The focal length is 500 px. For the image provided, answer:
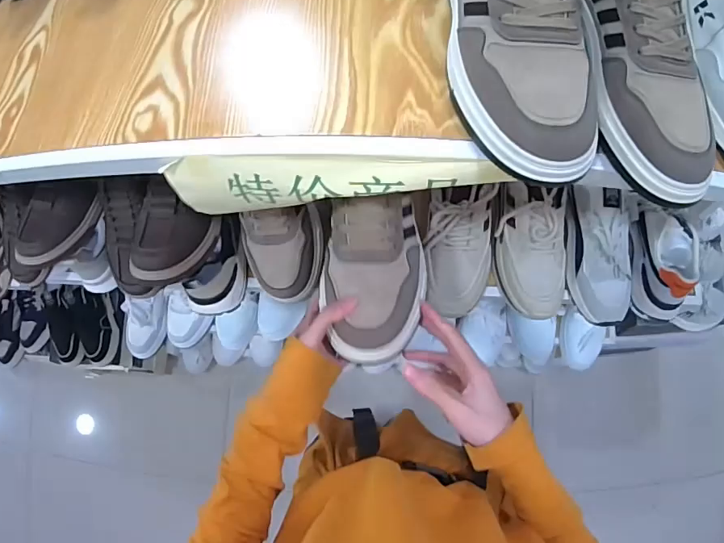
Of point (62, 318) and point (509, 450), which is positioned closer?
point (509, 450)

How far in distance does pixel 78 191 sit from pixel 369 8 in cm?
47.3

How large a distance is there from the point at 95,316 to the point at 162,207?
652 mm

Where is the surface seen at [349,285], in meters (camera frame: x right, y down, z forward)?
(-0.011, 0.013, 0.459)

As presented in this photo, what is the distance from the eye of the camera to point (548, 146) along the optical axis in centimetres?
30.2

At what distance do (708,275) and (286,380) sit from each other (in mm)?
1015

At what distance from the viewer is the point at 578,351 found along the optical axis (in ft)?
3.166

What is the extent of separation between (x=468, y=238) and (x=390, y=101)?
1.030 ft

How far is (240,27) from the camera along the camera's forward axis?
40.2 centimetres

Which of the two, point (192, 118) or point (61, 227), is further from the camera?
point (61, 227)

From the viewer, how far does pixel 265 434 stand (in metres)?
0.435

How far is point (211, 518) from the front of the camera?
40.7cm

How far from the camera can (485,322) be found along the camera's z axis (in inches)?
38.27

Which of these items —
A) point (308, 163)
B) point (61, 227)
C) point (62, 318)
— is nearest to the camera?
point (308, 163)

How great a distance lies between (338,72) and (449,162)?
11.7 centimetres

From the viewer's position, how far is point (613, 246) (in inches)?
24.05

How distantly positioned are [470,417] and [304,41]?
35.5 centimetres

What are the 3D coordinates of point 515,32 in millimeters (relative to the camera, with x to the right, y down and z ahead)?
(108, -164, 302)

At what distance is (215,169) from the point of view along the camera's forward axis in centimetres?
37.6

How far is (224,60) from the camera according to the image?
1.283 feet

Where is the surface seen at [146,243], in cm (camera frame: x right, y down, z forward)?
(-24.4, -3.3, 52.6)

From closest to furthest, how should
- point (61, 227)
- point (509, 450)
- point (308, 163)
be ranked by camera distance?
point (308, 163) → point (509, 450) → point (61, 227)
